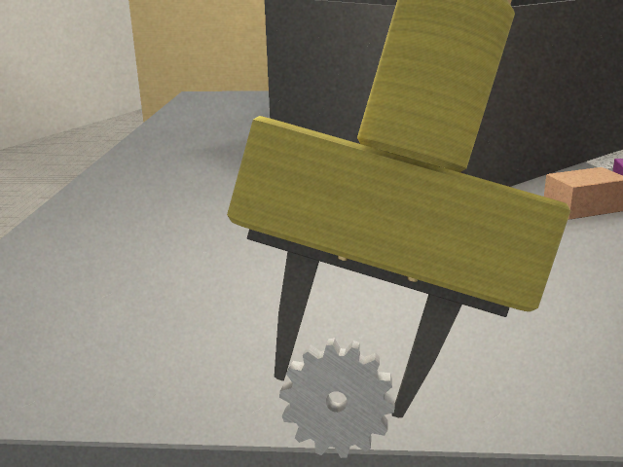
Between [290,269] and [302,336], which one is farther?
[302,336]

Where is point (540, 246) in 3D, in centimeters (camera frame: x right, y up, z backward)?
(10.3, -0.6, -30.4)

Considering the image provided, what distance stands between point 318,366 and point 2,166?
10.282 ft

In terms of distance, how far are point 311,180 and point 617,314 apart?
0.371 metres

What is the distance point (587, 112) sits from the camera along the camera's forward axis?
918mm

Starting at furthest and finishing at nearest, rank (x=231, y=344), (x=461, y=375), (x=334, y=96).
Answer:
1. (x=334, y=96)
2. (x=231, y=344)
3. (x=461, y=375)

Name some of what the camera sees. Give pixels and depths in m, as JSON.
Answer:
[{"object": "gear", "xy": [330, 414], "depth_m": 0.333}]

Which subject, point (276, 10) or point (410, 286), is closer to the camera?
point (410, 286)

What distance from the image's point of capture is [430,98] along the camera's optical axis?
0.970 ft

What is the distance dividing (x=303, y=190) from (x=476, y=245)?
8.3 cm

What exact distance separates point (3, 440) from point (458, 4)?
0.379 metres

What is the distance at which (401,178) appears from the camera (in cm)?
30.8

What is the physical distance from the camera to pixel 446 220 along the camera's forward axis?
307mm

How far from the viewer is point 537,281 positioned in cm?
30.7

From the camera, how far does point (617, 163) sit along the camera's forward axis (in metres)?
0.856

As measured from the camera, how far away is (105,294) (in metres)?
0.619

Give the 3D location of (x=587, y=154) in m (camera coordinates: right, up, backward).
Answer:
(0.387, 0.111, -0.950)

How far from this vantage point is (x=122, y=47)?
155.37 inches
